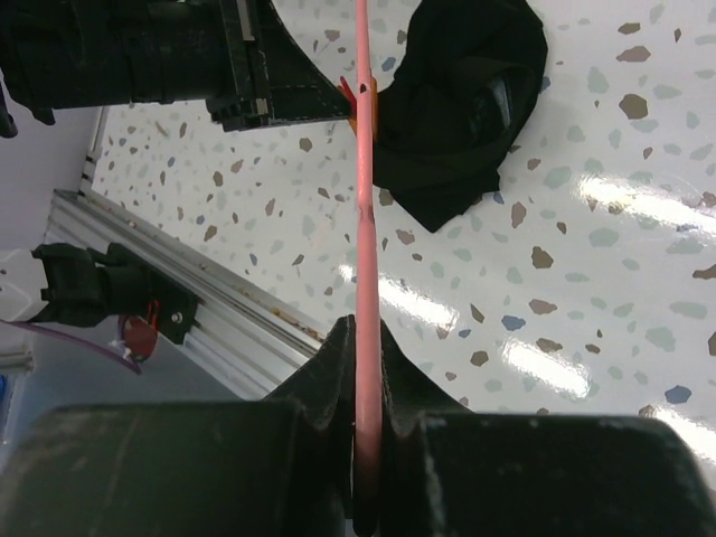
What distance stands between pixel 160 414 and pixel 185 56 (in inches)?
11.03

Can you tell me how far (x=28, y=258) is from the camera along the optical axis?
449mm

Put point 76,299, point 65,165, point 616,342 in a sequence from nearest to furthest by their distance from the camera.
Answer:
1. point 616,342
2. point 76,299
3. point 65,165

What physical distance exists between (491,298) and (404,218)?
10.9 cm

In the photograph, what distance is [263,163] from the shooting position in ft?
1.644

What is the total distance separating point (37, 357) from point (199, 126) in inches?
20.73

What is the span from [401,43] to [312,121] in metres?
0.155

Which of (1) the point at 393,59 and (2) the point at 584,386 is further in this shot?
(1) the point at 393,59

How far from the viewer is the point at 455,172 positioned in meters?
0.365

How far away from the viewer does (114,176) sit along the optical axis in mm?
650

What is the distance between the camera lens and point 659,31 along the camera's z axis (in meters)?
0.313

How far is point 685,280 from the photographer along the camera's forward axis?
304mm

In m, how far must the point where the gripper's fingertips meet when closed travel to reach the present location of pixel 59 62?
0.220

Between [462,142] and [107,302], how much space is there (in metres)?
0.445

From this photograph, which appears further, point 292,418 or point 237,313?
point 237,313

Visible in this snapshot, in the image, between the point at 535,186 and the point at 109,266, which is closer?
the point at 535,186

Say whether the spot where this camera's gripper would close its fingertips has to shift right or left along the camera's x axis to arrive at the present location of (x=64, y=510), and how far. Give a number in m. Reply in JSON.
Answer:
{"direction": "left", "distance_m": 0.019}

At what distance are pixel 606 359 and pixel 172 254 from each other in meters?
0.513

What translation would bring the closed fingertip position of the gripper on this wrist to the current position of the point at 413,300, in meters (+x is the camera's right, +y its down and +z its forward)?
(0.044, 0.005, 0.259)

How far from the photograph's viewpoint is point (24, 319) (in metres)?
0.451

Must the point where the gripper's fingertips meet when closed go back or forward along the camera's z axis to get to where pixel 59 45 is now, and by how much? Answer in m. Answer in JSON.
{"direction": "forward", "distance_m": 0.076}

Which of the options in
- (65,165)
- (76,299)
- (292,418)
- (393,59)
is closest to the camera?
(292,418)

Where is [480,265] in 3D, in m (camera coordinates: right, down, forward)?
(0.097, -0.008, 0.377)

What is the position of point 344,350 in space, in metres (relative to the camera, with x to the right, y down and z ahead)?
(-0.006, 0.019, 0.110)

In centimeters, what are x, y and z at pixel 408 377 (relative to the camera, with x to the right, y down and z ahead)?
(0.9, 2.1, 9.2)

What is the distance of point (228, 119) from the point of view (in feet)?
0.999

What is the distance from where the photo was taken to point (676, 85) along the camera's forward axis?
307 mm
